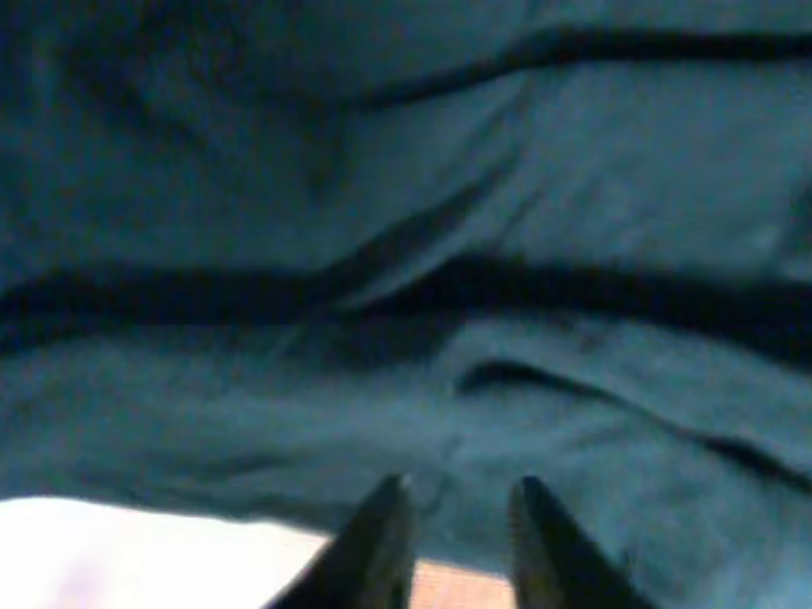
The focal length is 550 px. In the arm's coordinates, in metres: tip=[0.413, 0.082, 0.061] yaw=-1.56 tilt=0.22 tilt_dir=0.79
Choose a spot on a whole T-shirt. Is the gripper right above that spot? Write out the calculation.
Whole T-shirt: at (471, 244)
Where the gripper would land: (494, 369)
Error right in the image ≈ -0.008 m
Error up in the image ≈ 0.034 m
Image right, in the arm's axes = (cos(yaw), sin(yaw)) = (cos(-1.56), sin(-1.56)) = (0.011, -1.000)
Image up, in the arm's axes = (-sin(yaw), cos(yaw)) = (1.000, 0.011)
Move = error right × image right + error up × image up = -0.008 × (0.011, -1.000) + 0.034 × (1.000, 0.011) = (0.034, 0.008) m
New position = tip + move = (0.413, 0.082) + (0.034, 0.008) = (0.447, 0.090) m
Distance to move = √(0.034² + 0.008²) = 0.035 m
Lined up (within 0.02 m)? 0.035 ≥ 0.02, so no
